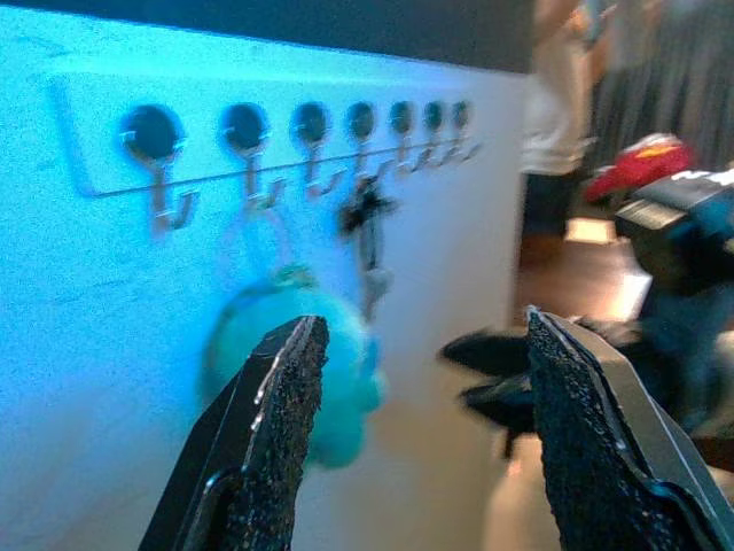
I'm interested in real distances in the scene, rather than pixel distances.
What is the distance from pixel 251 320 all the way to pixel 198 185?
4.7 cm

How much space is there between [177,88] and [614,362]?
0.407ft

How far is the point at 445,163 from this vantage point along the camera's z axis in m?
0.278

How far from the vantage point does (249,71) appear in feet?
0.473

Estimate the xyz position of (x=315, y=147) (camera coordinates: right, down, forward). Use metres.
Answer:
(-0.021, -0.048, 0.179)

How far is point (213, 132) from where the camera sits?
139 millimetres

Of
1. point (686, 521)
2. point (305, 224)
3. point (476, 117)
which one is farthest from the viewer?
point (476, 117)

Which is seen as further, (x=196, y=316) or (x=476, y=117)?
(x=476, y=117)

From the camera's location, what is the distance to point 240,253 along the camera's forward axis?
6.27 inches

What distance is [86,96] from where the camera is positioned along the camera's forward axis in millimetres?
111

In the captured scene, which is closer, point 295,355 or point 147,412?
point 295,355

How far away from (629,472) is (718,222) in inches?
6.91

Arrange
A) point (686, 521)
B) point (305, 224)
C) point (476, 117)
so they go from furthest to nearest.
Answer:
point (476, 117)
point (305, 224)
point (686, 521)

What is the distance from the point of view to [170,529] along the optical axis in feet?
0.201

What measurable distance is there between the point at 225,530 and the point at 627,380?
0.067 m

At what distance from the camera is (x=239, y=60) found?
0.140 meters

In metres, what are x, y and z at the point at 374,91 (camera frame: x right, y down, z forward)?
(0.002, -0.079, 0.201)

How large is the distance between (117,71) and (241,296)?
77mm

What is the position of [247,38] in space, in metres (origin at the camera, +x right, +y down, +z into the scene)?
(-0.037, -0.071, 0.141)

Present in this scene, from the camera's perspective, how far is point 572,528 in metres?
0.082

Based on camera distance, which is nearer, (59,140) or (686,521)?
(686,521)

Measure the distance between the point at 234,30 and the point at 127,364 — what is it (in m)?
0.102

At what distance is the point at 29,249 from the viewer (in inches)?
4.30
